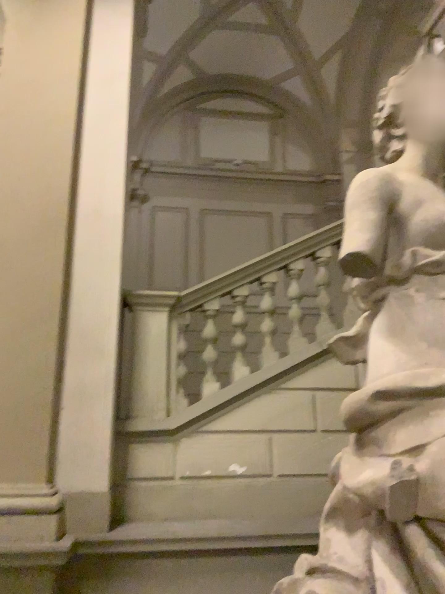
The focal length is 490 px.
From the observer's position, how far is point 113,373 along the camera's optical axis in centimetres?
320

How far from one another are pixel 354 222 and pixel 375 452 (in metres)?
1.02

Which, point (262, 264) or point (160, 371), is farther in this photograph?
point (262, 264)

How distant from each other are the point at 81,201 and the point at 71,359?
108cm

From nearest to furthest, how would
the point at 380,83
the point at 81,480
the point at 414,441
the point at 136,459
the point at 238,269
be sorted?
the point at 414,441, the point at 380,83, the point at 81,480, the point at 136,459, the point at 238,269

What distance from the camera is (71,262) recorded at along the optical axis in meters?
3.23

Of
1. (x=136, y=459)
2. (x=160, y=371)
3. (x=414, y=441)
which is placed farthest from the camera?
(x=160, y=371)

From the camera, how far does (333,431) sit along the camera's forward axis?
11.7ft

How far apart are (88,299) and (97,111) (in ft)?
4.67

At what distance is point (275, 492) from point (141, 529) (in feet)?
3.16

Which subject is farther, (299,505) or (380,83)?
(299,505)

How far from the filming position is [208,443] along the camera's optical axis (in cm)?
345

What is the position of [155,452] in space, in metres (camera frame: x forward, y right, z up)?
(3.39, -0.45, -1.11)

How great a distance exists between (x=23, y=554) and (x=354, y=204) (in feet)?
8.10

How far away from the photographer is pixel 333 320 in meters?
3.84

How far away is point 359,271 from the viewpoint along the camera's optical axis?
2270 mm

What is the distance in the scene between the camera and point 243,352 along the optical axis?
373 centimetres

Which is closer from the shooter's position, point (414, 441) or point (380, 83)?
point (414, 441)

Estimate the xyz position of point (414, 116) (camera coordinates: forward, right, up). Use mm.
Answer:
(2418, 945, 852)

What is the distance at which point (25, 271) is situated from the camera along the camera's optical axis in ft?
10.2

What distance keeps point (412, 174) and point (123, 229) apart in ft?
6.69

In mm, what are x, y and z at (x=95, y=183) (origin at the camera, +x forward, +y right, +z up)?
(3471, -887, 752)

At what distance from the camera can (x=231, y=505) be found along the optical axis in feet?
10.9
